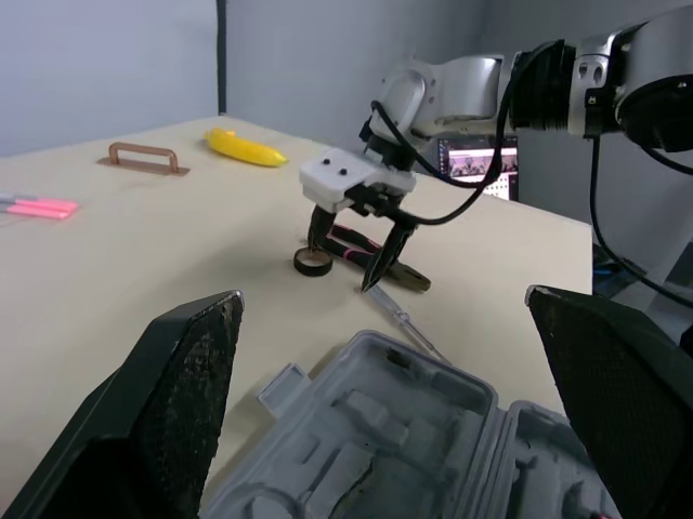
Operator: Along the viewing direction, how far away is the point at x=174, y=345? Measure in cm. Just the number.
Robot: 6.8
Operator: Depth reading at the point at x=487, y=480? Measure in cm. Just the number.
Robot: 25.4
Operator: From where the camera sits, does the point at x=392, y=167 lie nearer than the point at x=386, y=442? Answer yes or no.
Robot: No
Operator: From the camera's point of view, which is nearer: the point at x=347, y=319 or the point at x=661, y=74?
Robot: point at x=661, y=74
